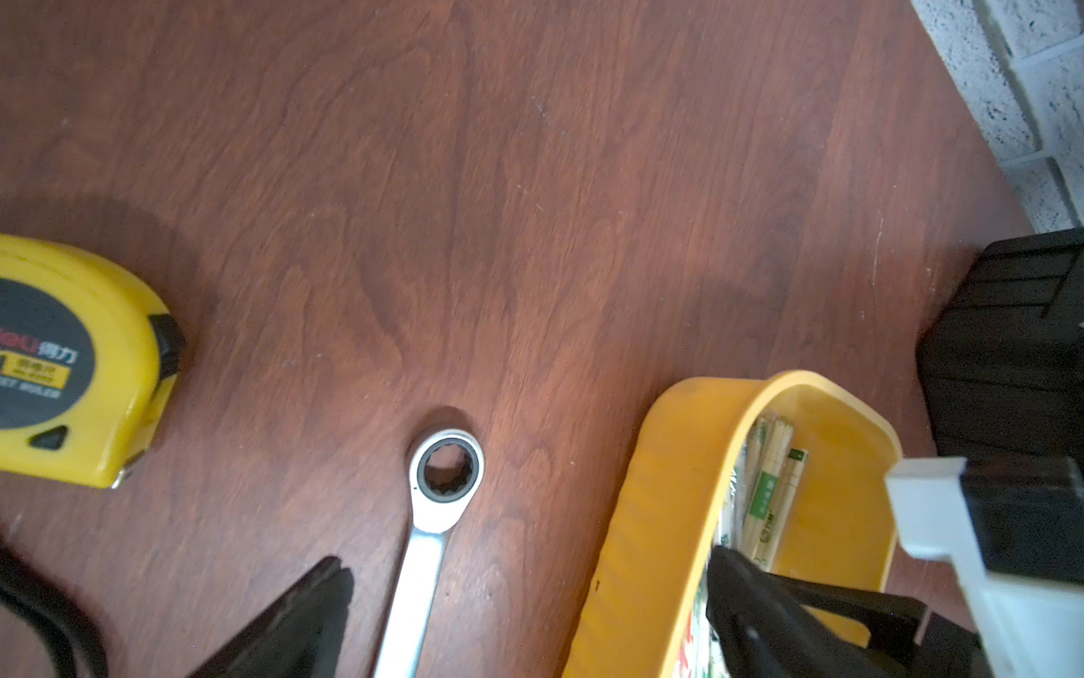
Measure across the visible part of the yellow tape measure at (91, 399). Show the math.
Real size ~ 5.8 cm
Edge pixels: (91, 254), (91, 486)
Size in pixels = 486 - 254 = 232 px
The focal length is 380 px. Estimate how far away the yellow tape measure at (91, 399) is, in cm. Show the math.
Distance from the camera = focal length * real size / size in pixels = 380 * 5.8 / 232 = 9.5 cm
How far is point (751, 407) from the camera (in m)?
0.153
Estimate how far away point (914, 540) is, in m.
0.150
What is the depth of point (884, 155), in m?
0.306
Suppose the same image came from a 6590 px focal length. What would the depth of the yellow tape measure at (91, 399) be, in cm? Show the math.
Distance from the camera = focal length * real size / size in pixels = 6590 * 5.8 / 232 = 164.8 cm
